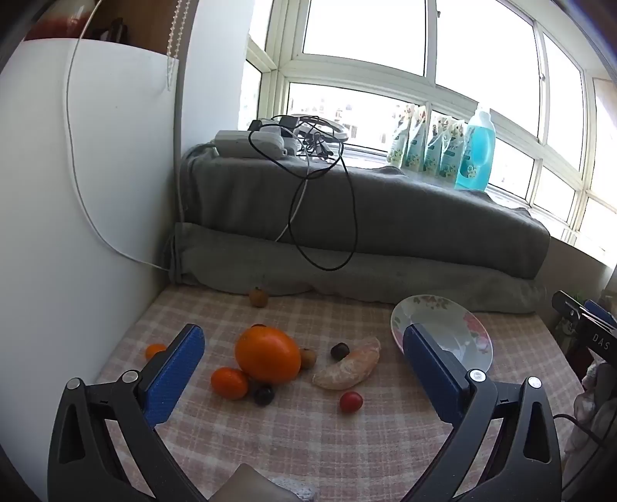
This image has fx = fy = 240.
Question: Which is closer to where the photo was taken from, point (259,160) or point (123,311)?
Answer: point (123,311)

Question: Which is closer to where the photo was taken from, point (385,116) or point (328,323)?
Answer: point (328,323)

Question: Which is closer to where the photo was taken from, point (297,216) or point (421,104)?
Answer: point (297,216)

